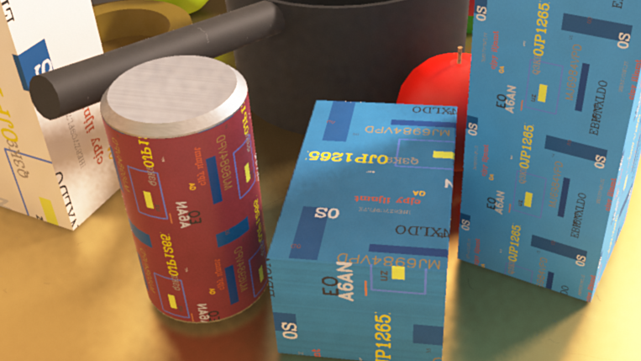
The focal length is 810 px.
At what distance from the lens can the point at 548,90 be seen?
0.355 meters

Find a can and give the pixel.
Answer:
[190, 184]

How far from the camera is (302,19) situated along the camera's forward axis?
19.25 inches

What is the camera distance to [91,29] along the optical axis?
1.478ft

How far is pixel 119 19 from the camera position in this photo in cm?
66.3

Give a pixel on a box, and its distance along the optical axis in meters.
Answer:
[366,235], 0.365 meters

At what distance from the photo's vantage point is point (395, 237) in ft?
1.190

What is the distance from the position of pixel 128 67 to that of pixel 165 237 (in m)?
0.089

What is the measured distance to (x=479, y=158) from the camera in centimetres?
39.5

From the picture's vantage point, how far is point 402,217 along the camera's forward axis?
0.374 metres

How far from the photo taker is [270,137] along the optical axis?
21.43 inches

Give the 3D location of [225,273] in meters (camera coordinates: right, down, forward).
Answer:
(-0.046, 0.045, 0.393)

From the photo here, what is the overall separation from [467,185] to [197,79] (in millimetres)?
144

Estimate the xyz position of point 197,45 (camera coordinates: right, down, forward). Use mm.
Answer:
(-66, -73, 437)

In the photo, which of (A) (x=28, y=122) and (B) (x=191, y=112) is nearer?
(B) (x=191, y=112)

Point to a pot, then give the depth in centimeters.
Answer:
(295, 41), 50.0 centimeters

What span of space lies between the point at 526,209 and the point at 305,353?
12.9 cm

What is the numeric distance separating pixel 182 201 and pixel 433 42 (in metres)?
0.224
